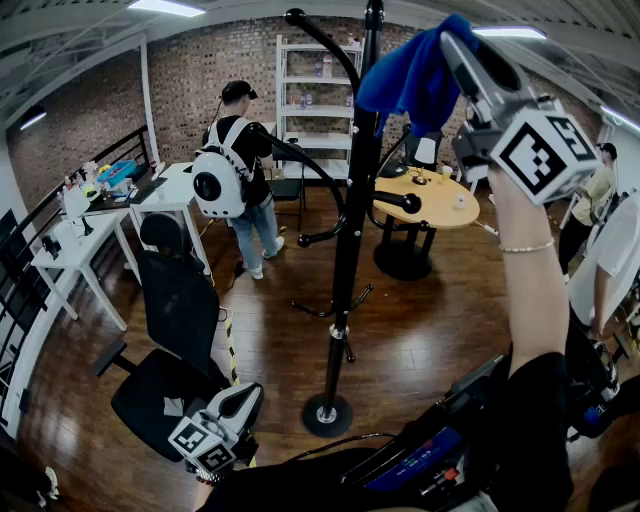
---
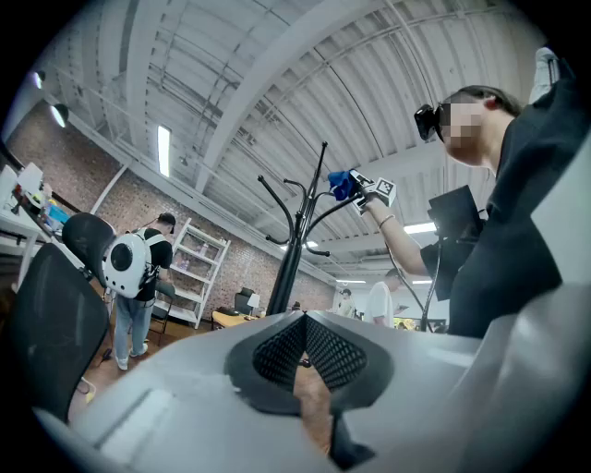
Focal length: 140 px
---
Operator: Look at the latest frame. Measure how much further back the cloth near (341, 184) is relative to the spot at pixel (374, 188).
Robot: 7.3 cm.
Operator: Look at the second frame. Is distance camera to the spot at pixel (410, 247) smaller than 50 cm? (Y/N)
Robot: Y.
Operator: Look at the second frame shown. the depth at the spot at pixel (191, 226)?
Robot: 231.5 cm.
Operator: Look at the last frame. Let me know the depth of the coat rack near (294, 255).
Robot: 41.1 cm.
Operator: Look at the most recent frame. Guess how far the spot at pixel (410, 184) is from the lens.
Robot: 161.4 cm.
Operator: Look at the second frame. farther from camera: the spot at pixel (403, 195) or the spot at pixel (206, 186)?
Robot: The spot at pixel (206, 186).
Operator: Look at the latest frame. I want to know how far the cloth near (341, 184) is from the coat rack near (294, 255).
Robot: 33.5 cm.
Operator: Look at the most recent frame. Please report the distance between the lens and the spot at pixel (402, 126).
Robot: 104.3 cm.
